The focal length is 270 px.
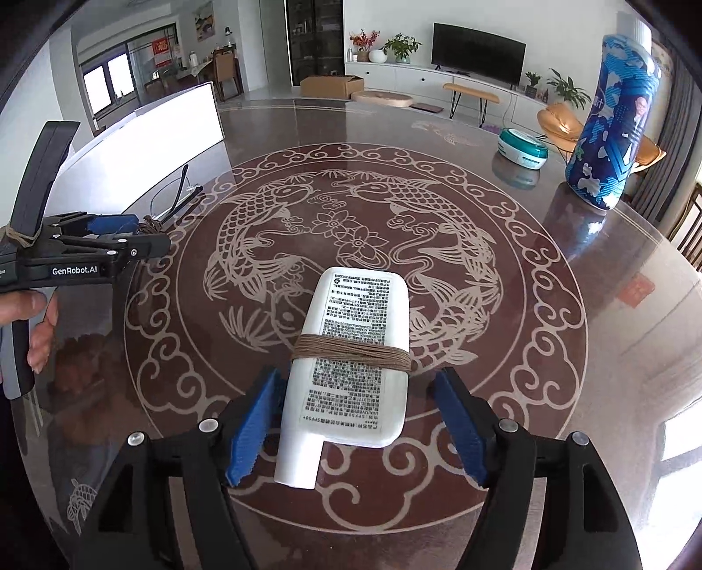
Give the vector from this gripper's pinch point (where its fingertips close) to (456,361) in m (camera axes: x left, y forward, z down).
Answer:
(-0.051, 0.001, -0.006)

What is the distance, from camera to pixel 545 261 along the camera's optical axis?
0.562 feet

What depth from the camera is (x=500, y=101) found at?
1663 millimetres

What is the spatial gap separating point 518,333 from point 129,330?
254 mm

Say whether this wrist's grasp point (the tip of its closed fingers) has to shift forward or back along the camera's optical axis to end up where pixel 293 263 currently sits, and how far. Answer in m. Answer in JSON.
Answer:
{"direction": "forward", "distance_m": 0.040}

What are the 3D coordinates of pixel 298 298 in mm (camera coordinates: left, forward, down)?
(33, 153, -2)

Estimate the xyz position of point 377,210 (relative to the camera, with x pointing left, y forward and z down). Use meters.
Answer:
(-0.017, 0.200, -0.070)

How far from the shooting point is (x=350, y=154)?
10.36 inches

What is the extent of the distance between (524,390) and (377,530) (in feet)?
0.33

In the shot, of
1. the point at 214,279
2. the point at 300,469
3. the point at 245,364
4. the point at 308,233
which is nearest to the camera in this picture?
the point at 300,469

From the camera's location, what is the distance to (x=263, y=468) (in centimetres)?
10.0

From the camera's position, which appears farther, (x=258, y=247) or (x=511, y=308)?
(x=258, y=247)

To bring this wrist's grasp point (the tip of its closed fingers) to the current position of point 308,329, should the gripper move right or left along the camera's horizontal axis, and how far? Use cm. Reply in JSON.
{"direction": "left", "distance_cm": 2.2}

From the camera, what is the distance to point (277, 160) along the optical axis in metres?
0.26

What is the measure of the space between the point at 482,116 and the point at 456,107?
10.48 inches

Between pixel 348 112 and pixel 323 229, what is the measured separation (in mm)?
318

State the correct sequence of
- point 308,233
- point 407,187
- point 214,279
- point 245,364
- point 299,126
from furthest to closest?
1. point 299,126
2. point 407,187
3. point 308,233
4. point 214,279
5. point 245,364

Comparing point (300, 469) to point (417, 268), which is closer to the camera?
point (300, 469)

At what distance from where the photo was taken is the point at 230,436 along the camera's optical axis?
0.221ft

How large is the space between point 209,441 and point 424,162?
293 millimetres

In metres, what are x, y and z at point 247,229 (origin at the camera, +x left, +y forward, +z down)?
(0.083, 0.192, -0.056)

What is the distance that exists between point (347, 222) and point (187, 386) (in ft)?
0.50

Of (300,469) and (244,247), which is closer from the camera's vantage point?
(300,469)

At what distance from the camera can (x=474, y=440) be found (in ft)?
0.22

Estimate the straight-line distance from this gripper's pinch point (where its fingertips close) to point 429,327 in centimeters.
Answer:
4.6

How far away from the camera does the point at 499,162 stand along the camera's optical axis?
270 mm

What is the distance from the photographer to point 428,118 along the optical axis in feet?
1.17
